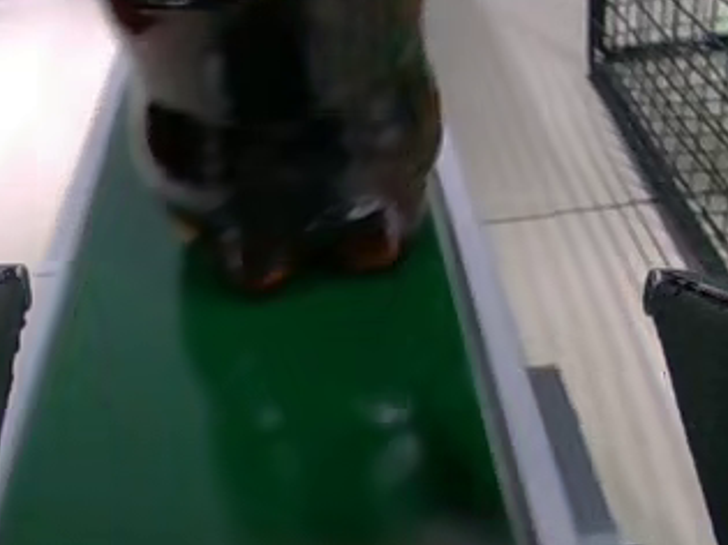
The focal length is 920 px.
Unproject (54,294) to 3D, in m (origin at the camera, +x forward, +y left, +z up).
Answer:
(0.176, 0.061, -0.004)

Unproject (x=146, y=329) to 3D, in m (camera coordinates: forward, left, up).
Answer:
(0.165, 0.040, -0.010)

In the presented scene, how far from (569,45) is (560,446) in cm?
27.4

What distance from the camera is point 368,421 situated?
145mm

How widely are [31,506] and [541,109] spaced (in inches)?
10.54

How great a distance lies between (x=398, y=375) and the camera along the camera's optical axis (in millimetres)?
153

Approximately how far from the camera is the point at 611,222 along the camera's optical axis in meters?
0.298

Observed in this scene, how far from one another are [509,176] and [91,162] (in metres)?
0.159

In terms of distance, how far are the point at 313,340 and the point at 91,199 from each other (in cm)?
7.2

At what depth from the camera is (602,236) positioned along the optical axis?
291mm

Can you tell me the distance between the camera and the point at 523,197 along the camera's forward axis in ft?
1.024

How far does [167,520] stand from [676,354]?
7.5 cm

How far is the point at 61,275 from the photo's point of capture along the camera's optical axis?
0.592 ft

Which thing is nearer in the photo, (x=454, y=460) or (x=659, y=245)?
(x=454, y=460)

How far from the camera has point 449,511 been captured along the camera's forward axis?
0.432ft

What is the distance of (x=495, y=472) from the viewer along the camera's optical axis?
0.448ft

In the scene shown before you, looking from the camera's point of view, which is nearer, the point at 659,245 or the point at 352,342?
the point at 352,342

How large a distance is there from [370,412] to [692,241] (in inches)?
6.84

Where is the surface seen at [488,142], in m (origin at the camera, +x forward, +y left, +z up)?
(0.341, -0.045, 0.048)

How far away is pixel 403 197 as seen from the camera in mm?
172
